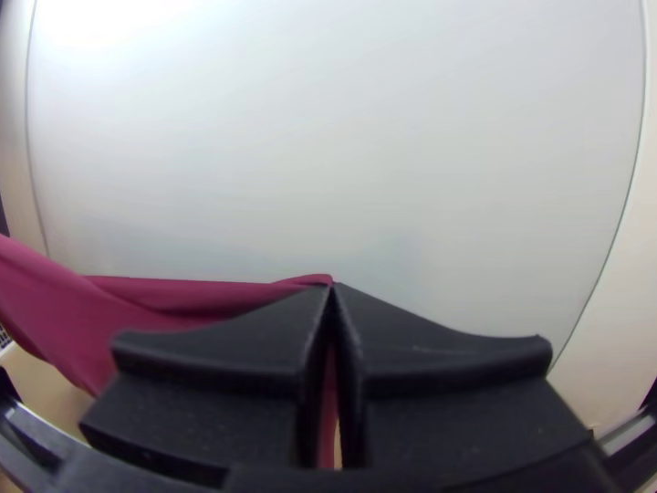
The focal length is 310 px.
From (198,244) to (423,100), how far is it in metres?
0.587

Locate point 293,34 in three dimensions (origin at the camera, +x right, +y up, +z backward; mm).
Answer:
(-68, 387, -479)

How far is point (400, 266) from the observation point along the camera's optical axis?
25.16 inches

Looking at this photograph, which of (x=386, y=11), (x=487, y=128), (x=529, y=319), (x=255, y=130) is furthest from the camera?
(x=529, y=319)

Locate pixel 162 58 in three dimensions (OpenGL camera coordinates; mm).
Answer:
(-377, 405, -535)

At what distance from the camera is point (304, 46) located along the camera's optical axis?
1.597ft

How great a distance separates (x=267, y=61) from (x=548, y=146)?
57.2 cm

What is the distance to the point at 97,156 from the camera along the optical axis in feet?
2.204

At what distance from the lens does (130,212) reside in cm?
71.9

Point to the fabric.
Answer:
[161, 306]

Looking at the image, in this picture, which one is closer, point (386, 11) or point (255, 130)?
point (386, 11)

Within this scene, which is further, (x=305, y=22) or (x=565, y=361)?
(x=565, y=361)

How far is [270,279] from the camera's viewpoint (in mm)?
711

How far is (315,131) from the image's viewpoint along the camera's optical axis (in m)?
0.554

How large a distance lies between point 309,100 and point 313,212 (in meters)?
0.218

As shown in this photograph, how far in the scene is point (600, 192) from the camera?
0.483 meters

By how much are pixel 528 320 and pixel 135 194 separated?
103.9 centimetres

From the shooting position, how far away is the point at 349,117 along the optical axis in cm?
53.1
